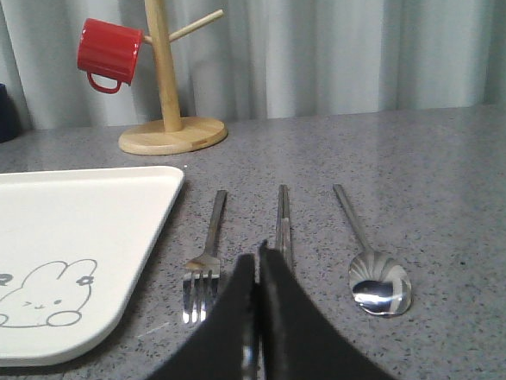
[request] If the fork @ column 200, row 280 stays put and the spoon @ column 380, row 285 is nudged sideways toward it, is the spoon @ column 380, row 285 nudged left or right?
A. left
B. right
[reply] A. left
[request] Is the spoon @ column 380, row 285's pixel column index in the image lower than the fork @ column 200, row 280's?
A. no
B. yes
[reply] A. no
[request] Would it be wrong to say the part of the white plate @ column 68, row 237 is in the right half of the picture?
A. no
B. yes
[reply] B. yes
